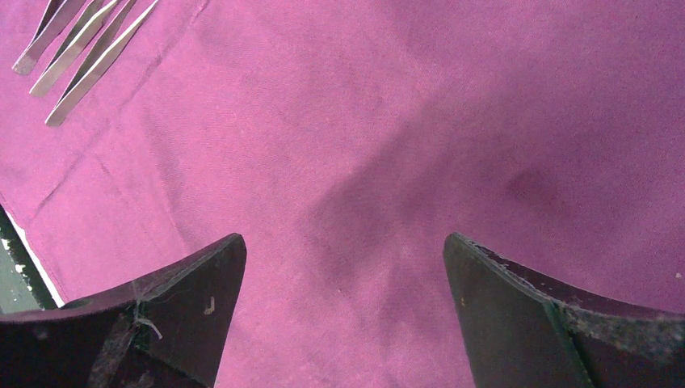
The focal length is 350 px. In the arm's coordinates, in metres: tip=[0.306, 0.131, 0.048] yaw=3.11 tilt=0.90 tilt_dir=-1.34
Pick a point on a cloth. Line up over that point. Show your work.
Cloth: at (341, 128)
Where the gripper would land: (369, 230)
Gap right in the picture ≈ -0.016 m
Gap up in the picture ≈ 0.056 m
Picture right, in the arm's axes = (cos(yaw), sin(yaw)) = (cos(3.11), sin(3.11)) = (-1.000, 0.032)
Picture up, in the arm's axes = (-sin(yaw), cos(yaw)) = (-0.032, -1.000)
Move = gap right × picture right + gap up × picture up = -0.016 × (-1.000, 0.032) + 0.056 × (-0.032, -1.000) = (0.014, -0.057) m
New position = tip + move = (0.306, 0.131) + (0.014, -0.057) = (0.320, 0.074) m
Distance to move = √(0.014² + (-0.057)²) = 0.059 m
Lined up before moving (within 0.02 m)? 0.059 ≥ 0.02, so no
